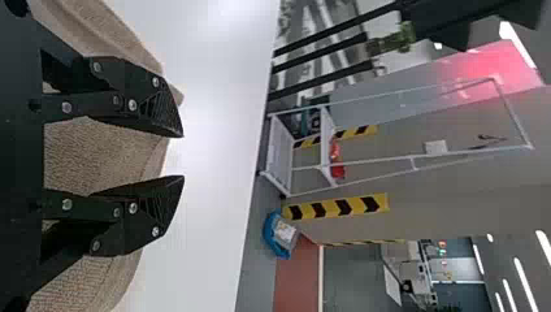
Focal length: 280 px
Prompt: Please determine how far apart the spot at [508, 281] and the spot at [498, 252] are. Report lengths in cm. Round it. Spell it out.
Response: sixty-eight centimetres

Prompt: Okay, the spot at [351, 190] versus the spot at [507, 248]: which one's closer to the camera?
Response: the spot at [351, 190]

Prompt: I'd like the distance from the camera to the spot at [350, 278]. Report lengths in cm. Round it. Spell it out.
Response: three hundred fifty-eight centimetres

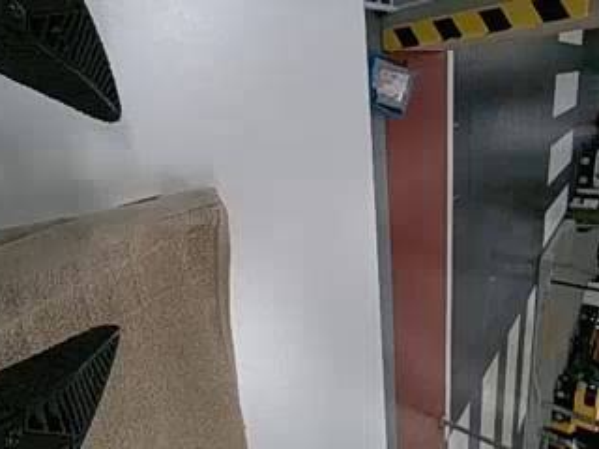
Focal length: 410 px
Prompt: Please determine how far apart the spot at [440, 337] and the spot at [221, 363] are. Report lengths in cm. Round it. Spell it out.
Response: three hundred centimetres

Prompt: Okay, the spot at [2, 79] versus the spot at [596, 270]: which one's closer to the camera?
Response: the spot at [2, 79]

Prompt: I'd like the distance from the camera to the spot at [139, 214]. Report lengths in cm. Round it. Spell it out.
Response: twenty-two centimetres

